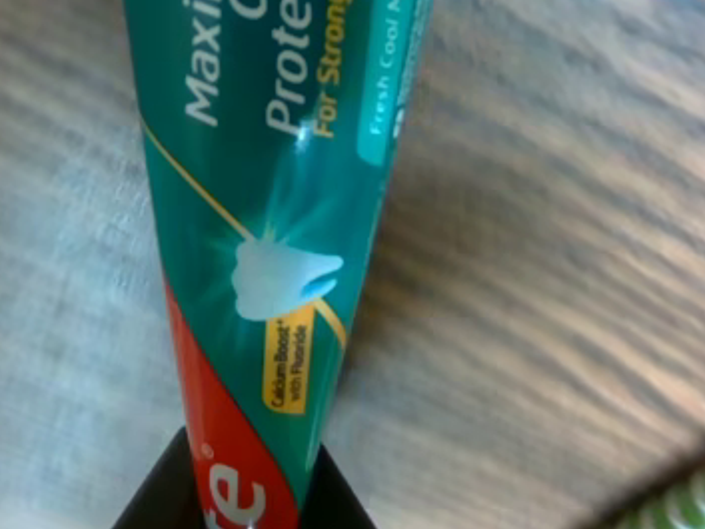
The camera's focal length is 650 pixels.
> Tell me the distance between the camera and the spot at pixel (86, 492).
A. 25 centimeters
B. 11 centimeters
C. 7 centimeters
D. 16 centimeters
B
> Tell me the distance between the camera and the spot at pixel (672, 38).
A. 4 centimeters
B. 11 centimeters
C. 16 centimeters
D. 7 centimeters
D
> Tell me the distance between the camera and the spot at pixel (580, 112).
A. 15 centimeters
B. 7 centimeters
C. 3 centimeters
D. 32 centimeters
B
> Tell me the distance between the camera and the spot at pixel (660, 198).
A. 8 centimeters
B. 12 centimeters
A
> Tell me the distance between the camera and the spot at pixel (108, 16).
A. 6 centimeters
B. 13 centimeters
A
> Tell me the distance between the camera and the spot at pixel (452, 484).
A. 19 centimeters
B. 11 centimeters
B
